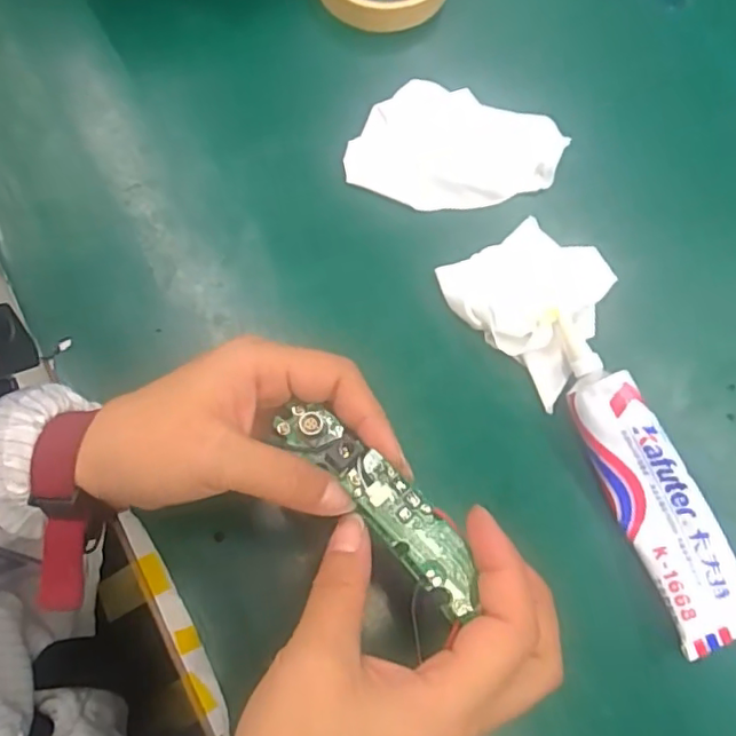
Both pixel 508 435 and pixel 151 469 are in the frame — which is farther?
pixel 508 435

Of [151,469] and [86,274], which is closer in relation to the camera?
[151,469]

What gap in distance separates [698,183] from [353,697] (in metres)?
0.363

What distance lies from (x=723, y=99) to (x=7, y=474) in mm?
461

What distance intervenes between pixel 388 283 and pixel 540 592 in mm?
191

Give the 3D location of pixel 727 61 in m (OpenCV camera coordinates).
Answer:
(0.222, -0.193, 0.453)

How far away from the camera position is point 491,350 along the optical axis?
371 mm

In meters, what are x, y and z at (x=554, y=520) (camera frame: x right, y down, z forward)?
(0.092, 0.078, 0.348)

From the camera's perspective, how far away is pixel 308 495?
0.242 m

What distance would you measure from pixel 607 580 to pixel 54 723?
31.0 cm

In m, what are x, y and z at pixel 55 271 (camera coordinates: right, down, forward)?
(-0.183, -0.056, 0.366)

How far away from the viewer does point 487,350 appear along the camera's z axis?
371mm

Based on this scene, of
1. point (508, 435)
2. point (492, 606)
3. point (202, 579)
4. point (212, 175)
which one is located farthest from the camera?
point (212, 175)

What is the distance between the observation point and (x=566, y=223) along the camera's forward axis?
406mm

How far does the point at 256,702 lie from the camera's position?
0.213 meters

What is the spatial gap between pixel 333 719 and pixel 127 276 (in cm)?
26.6

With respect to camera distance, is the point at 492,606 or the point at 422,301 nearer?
the point at 492,606

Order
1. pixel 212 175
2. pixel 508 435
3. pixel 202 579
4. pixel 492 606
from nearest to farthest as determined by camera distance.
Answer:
1. pixel 492 606
2. pixel 202 579
3. pixel 508 435
4. pixel 212 175

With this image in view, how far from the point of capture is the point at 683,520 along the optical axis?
33.1 cm

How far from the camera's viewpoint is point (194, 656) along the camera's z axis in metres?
0.304

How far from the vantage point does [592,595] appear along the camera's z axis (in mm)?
336

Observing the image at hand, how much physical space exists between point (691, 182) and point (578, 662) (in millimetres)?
283

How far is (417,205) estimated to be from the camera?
0.399 meters
